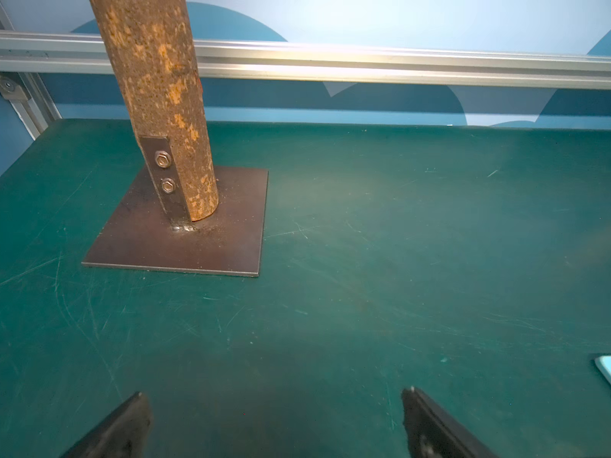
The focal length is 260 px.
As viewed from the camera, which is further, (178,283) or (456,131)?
(456,131)

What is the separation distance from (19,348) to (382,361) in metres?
0.23

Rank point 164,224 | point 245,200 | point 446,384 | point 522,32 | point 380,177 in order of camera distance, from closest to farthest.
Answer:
point 446,384
point 164,224
point 245,200
point 380,177
point 522,32

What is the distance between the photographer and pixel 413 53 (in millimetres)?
340

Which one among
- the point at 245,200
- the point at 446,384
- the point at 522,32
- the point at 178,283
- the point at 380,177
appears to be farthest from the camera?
the point at 522,32

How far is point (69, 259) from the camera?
186mm

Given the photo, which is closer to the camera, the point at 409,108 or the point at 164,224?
the point at 164,224

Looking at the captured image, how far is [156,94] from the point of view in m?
0.15

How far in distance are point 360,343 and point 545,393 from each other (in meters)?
0.11

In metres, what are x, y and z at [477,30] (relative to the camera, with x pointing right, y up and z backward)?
(0.222, 0.243, -0.371)

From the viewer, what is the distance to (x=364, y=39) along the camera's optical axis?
35.5 centimetres

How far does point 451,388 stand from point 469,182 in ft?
0.74

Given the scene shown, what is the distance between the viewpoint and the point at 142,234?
0.683 feet

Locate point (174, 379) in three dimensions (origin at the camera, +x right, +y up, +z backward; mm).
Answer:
(-79, -85, -143)

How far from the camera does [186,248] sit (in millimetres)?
204

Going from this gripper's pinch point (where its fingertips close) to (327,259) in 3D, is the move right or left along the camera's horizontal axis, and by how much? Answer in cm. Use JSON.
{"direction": "right", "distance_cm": 2.8}

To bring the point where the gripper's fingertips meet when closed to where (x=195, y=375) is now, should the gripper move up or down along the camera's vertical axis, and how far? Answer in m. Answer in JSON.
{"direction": "down", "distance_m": 0.030}

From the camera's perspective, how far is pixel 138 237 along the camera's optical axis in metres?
0.20

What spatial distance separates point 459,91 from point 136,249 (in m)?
0.46

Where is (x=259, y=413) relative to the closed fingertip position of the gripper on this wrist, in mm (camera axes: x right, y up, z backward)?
(-16, -44, -46)

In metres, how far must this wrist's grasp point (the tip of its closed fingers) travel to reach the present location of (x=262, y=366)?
0.07

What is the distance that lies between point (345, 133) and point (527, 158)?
0.753 ft

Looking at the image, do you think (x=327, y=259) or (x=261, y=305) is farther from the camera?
(x=327, y=259)

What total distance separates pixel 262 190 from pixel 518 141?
364mm

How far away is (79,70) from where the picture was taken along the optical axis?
10.80 inches

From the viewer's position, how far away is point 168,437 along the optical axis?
0.411 ft

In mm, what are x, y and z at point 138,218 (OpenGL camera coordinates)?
(-152, 9, -219)
